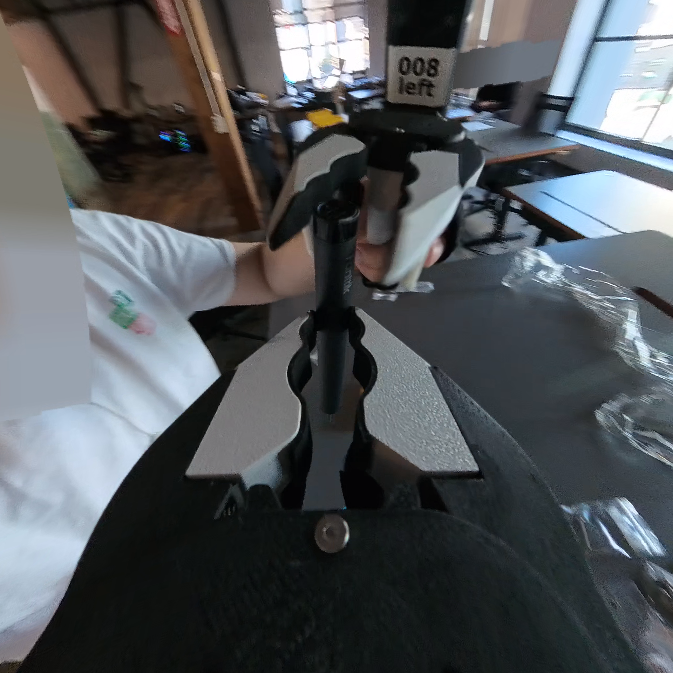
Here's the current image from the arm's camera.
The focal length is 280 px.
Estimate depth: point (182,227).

approx. 3.77 m

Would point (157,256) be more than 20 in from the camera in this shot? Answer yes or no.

no

